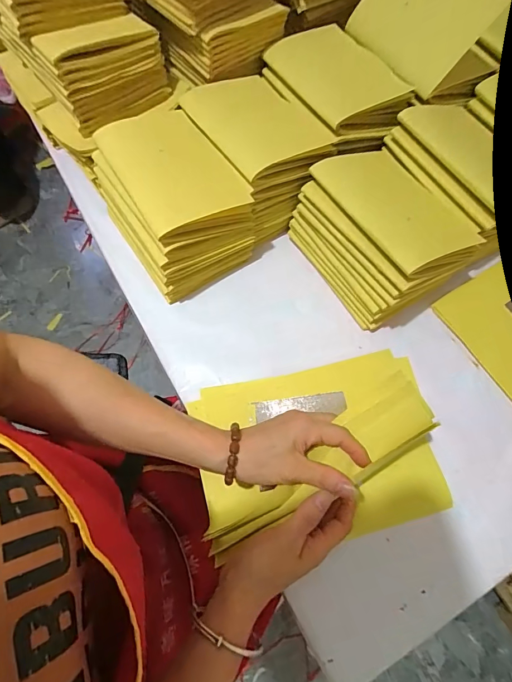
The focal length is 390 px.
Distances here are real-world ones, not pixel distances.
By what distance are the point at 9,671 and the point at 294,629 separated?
117.3 centimetres

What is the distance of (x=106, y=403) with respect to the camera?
316 mm

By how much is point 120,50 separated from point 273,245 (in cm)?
26.3

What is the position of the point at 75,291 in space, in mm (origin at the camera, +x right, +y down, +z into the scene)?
(-683, -188, 1476)

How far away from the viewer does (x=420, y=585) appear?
36.0 centimetres

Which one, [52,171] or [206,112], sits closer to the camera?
[206,112]

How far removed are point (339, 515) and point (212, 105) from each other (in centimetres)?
46.8

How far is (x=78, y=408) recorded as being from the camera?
0.307 metres

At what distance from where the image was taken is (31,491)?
7.10 inches

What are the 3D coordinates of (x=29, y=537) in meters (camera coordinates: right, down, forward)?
(-0.098, 0.085, 0.170)

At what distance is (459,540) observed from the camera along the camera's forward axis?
37.1 centimetres

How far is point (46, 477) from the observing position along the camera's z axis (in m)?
0.193

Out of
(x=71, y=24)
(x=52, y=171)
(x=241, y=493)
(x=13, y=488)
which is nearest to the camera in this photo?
(x=13, y=488)

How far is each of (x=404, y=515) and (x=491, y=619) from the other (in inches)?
44.26

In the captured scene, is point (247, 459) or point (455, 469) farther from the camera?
point (455, 469)

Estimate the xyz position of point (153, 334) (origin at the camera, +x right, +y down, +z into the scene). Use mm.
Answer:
(-117, -8, 446)

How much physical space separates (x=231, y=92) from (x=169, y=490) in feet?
1.585

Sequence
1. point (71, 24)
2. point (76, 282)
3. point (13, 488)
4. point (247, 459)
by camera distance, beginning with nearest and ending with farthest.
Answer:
point (13, 488), point (247, 459), point (71, 24), point (76, 282)

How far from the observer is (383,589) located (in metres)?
0.362

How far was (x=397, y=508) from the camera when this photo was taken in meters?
0.382

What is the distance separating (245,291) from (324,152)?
0.176m

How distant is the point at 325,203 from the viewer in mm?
412
